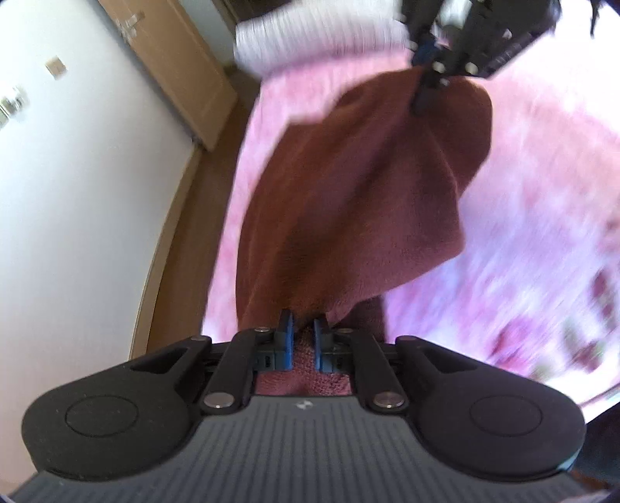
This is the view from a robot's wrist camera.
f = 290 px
Tell me if the wooden floor at (182, 217) is nearer to the camera than 600 mm. Yes or no?
Answer:
no
Which of the pink flowered bed cover at (543, 194) or the white wall at (78, 174) is the shorter distance from the camera?
Answer:
the pink flowered bed cover
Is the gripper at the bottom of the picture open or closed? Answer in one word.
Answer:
Closed
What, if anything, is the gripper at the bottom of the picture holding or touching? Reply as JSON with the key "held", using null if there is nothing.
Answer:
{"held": "brown cloth"}
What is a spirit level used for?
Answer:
It is used to check whether a surface is level or upright.
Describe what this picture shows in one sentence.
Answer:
A black gripper in the foreground and another black device at the top right hold up a brown cloth over a pink and white patterned surface, with a white wall and a wooden door to the left.
